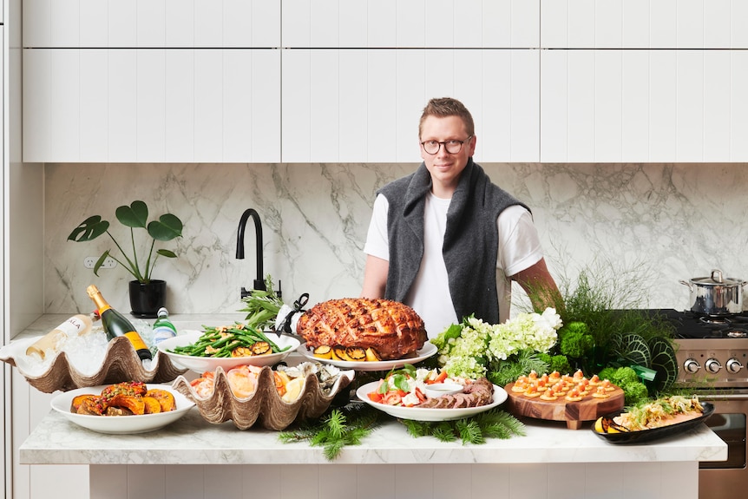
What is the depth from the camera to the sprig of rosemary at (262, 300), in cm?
224.2
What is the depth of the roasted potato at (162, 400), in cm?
153.4
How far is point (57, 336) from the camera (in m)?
1.81
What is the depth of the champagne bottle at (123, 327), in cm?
194.6
